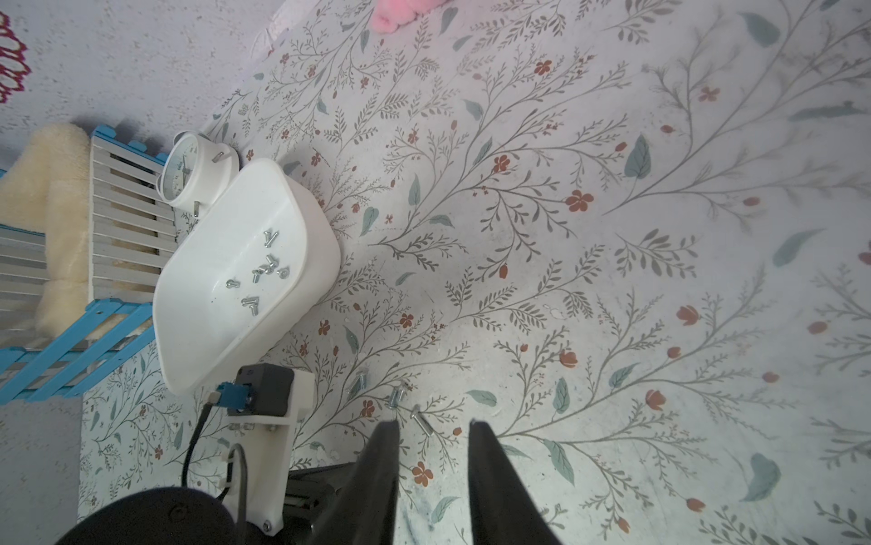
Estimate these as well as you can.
The screw seen at [418, 418] lies ahead of the gripper tips, along the gripper axis, by 0.121m.
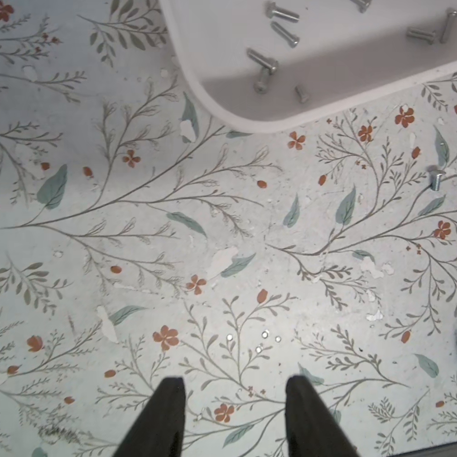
The small silver screw seen at [275, 12] lies ahead of the gripper tips, along the gripper axis, by 0.208m.
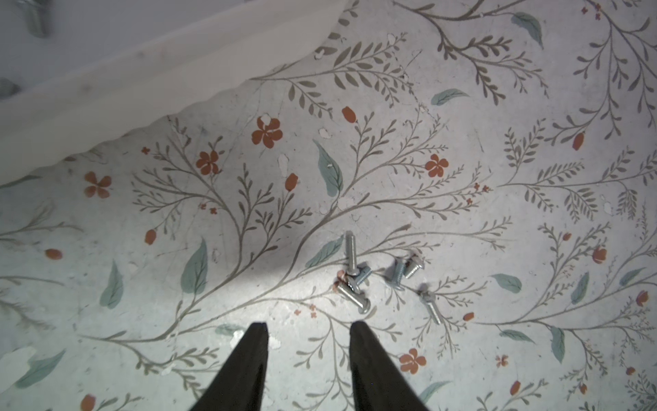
The small silver screw seen at [357, 298] lies ahead of the gripper tips, along the gripper axis, by 0.037m.
